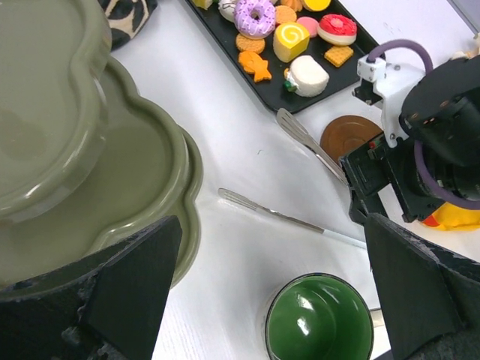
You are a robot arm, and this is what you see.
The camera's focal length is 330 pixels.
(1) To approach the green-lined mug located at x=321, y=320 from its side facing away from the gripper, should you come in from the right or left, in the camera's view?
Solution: right
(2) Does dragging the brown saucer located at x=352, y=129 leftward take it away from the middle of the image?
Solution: no
